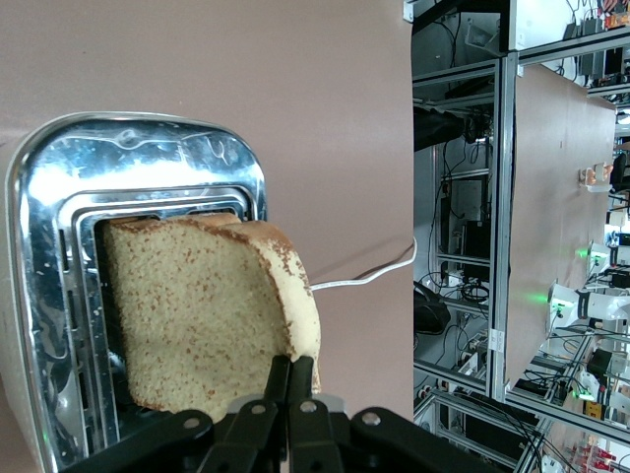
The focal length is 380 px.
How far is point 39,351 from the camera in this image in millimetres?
185

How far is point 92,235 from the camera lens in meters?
0.194

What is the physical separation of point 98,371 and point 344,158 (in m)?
0.479

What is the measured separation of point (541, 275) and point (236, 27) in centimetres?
159.5

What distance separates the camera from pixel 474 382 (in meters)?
1.502

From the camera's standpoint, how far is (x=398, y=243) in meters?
0.745

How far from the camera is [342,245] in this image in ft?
2.041

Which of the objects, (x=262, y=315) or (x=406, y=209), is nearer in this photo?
(x=262, y=315)

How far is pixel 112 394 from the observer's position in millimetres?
208

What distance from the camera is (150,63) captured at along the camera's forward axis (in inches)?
14.94

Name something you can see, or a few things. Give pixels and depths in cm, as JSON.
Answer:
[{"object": "bread", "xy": [197, 304], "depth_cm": 17.7}, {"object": "toaster", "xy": [148, 157], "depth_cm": 21.0}]

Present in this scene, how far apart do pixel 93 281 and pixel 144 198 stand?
0.167 ft

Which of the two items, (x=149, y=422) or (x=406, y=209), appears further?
(x=406, y=209)

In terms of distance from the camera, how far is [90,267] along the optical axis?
7.67 inches

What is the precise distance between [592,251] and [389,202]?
7.834ft

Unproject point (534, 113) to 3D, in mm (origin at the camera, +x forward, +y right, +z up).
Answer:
(1324, 760, 436)

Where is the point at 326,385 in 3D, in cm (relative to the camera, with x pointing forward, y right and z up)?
(62.2, 1.5, -24.1)

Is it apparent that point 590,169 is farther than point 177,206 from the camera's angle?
Yes
